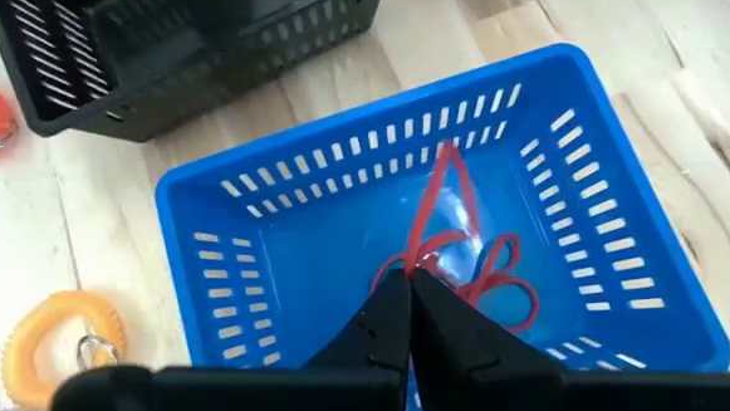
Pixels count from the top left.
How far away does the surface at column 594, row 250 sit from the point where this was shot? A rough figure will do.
15 cm
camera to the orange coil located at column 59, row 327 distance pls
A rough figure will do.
18 cm
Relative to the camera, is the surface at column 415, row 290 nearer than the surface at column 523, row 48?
yes
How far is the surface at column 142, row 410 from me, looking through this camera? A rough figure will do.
4 cm
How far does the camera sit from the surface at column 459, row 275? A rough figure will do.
18 cm
